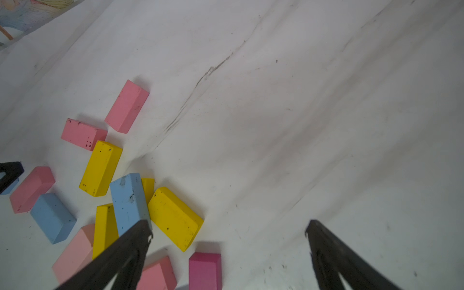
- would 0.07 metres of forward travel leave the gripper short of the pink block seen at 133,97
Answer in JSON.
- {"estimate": true}
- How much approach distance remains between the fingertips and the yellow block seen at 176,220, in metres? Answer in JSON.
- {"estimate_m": 0.052}
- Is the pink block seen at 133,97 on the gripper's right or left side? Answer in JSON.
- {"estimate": "left"}
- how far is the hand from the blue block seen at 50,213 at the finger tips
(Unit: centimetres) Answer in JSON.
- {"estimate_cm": 26.0}
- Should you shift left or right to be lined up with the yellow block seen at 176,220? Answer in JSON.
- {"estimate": "left"}
